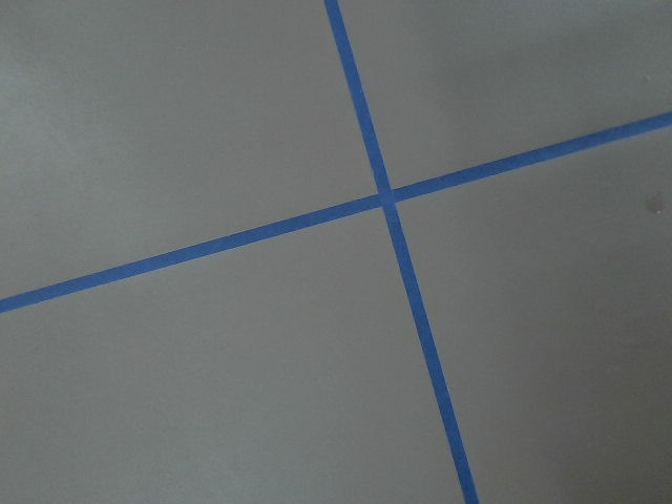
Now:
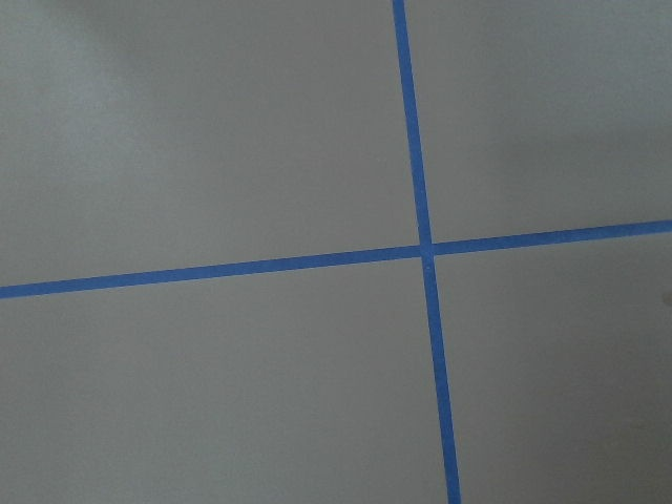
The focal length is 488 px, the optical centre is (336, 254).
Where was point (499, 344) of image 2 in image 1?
[480, 285]
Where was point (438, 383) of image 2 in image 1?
[422, 337]
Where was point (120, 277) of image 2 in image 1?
[63, 285]
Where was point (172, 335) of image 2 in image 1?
[132, 337]
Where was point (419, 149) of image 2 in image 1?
[361, 88]
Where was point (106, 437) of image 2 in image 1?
[84, 454]
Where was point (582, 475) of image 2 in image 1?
[586, 405]
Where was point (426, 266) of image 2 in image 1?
[389, 215]
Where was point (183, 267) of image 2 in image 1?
[128, 262]
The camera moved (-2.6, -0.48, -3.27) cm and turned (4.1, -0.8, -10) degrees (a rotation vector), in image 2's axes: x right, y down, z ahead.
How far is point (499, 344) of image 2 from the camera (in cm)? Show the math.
In image 1: (480, 285)
Lens distortion: small
Corrected for the turn = (480, 285) rotated by (-4.1, 0.8, 10) degrees = (478, 346)
Shift in x = 478 - 499 = -21 px
Pixels from centre = 478 - 336 = 142 px
Depth = (focal length · move right - pixels from centre · move ahead) / shift = (488 · (-2.6) - 142 · (-3.27)) / (-21) = (-1268.8 - (-464.34)) / (-21) = -804.46 / (-21) = 38.3 cm
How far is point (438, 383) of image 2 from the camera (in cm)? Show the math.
In image 1: (422, 337)
Lens distortion: small
Corrected for the turn = (422, 337) rotated by (-4.1, 0.8, 10) degrees = (411, 388)
Shift in x = 411 - 438 = -27 px
Pixels from centre = 411 - 336 = 75 px
Depth = (focal length · move right - pixels from centre · move ahead) / shift = (488 · (-2.6) - 75 · (-3.27)) / (-27) = (-1268.8 - (-245.25)) / (-27) = -1023.55 / (-27) = 37.9 cm
